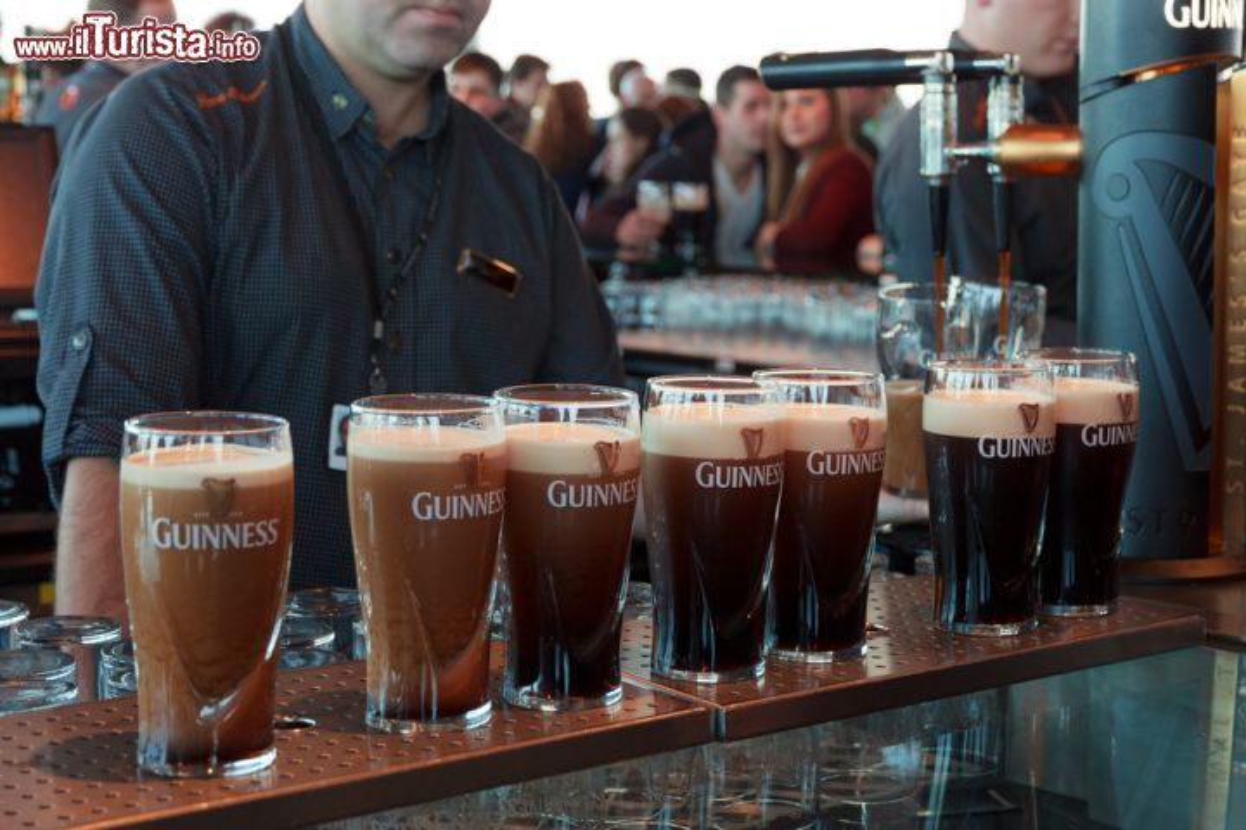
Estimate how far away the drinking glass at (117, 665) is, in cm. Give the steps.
Edges: (118, 640), (117, 697)
Real size ≈ 4.0 cm
Size in pixels = √((118 − 117)² + (697 − 640)²) = 57 px
Focal length ≈ 1700 px
Distance from the camera = focal length × real size / size in pixels = 1700 × 4.0 / 57 = 119.3 cm
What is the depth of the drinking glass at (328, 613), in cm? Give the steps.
Edges: (298, 590), (362, 649)
Real size ≈ 6.9 cm
Size in pixels = √((362 − 298)² + (649 − 590)²) = 87 px
Distance from the camera = focal length × real size / size in pixels = 1700 × 6.9 / 87 = 134.8 cm
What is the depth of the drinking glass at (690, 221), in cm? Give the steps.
Edges: (689, 182), (693, 271)
Real size ≈ 38.6 cm
Size in pixels = √((693 − 689)² + (271 − 182)²) = 89 px
Distance from the camera = focal length × real size / size in pixels = 1700 × 38.6 / 89 = 737.3 cm
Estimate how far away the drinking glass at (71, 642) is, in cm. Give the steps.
Edges: (17, 636), (122, 636)
Real size ≈ 7.9 cm
Size in pixels = 122 − 17 = 105 px
Distance from the camera = focal length × real size / size in pixels = 1700 × 7.9 / 105 = 127.9 cm
